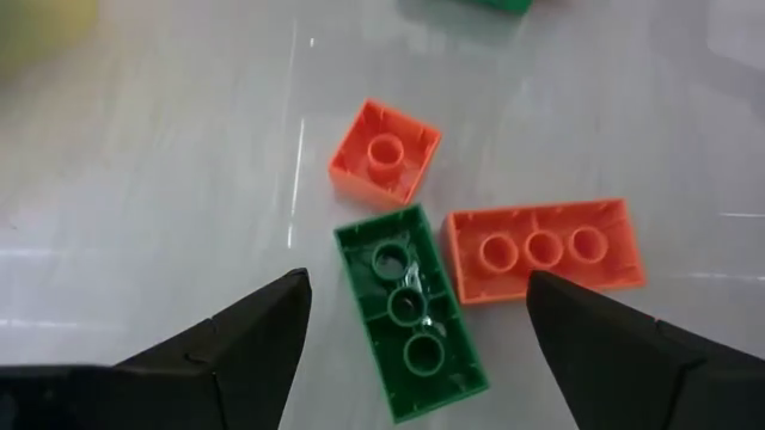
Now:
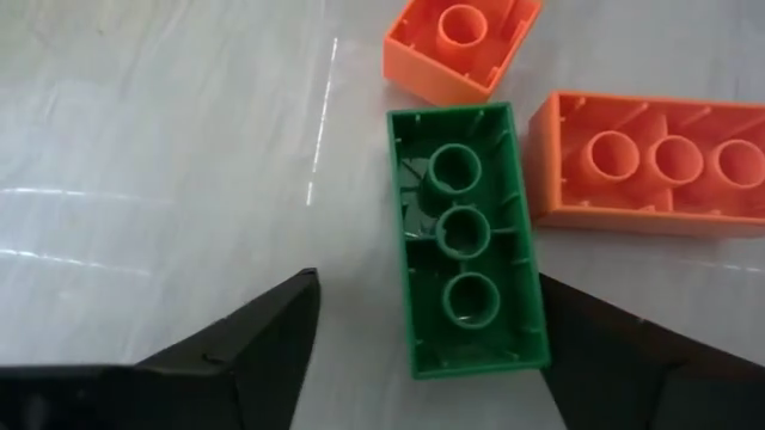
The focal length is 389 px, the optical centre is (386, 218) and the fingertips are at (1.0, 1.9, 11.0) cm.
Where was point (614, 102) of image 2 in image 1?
[494, 213]
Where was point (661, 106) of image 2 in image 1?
[529, 211]
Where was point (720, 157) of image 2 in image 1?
[574, 241]
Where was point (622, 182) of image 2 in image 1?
[508, 271]
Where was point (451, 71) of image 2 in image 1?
[378, 188]
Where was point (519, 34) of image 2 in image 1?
[427, 154]
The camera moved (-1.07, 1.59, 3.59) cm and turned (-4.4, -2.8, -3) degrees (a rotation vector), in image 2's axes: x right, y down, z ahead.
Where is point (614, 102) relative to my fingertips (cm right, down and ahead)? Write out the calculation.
In image 1: (494, 213)
Lens distortion: small
Corrected for the turn = (494, 213) rotated by (4.4, 2.8, 3) degrees = (516, 189)
Parallax in x = 516 - 614 = -98 px
Pixels from centre = 516 - 386 = 130 px
Depth = (focal length · move right - pixels from centre · move ahead) / parallax = (389 · (-1.07) - 130 · 3.59) / (-98) = (-416.23 - 466.7) / (-98) = -882.93 / (-98) = 9.0 cm
Right of the camera = (x - centre x) · depth / focal length = (614 - 386) · 9.0 / 389 = 5.3 cm
Down from the camera = (y - centre y) · depth / focal length = (102 - 218) · 9.0 / 389 = -2.7 cm
Offset = (right, down, depth) - fingertips = (5.3, -2.7, 9.0) - (1.0, 1.9, 11.0) = (4.3, -4.6, -2.0) cm
Between the fingers? no
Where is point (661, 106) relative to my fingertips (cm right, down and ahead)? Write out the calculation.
In image 1: (529, 211)
Lens distortion: small
Corrected for the turn = (529, 211) rotated by (4.4, 2.8, 3) degrees = (553, 189)
Parallax in x = 553 - 661 = -108 px
Pixels from centre = 553 - 386 = 167 px
Depth = (focal length · move right - pixels from centre · move ahead) / parallax = (389 · (-1.07) - 167 · 3.59) / (-108) = (-416.23 - 599.53) / (-108) = -1015.76 / (-108) = 9.4 cm
Right of the camera ≈ 6.8 cm
Down from the camera ≈ -2.8 cm
Offset = (right, down, depth) - fingertips = (6.8, -2.8, 9.4) - (1.0, 1.9, 11.0) = (5.8, -4.7, -1.6) cm
Between the fingers? no
